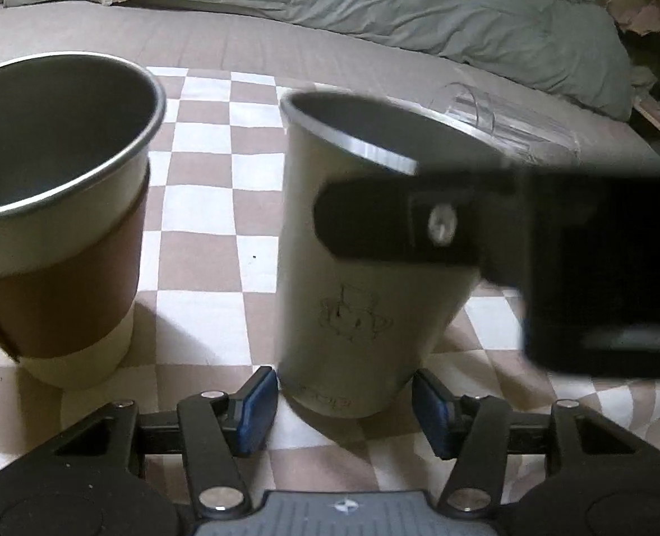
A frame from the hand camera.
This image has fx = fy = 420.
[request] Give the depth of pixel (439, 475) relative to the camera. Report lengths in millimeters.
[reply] About 159 mm.
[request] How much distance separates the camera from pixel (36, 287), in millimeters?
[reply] About 84 mm.
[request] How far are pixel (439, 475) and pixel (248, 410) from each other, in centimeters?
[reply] About 9.6 cm.
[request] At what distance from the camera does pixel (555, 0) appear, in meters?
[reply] About 1.131 m.
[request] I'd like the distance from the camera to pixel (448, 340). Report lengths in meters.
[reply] About 0.210 m.
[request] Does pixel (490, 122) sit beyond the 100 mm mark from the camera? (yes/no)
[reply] Yes.
